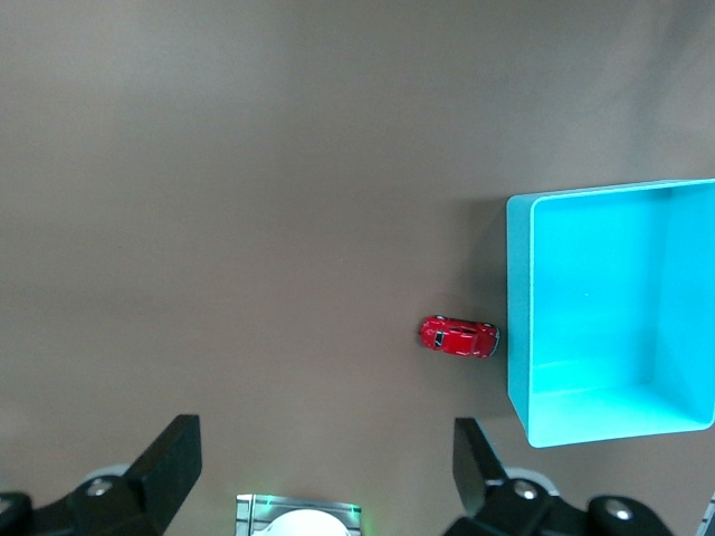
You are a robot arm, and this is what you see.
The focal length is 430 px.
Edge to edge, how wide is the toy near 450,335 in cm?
Something like 4.6 centimetres.
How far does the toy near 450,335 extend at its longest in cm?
10.2 centimetres or so.
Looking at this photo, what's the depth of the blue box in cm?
Around 57.7 centimetres.
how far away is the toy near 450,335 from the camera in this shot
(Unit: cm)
Estimated at 55.6 centimetres.
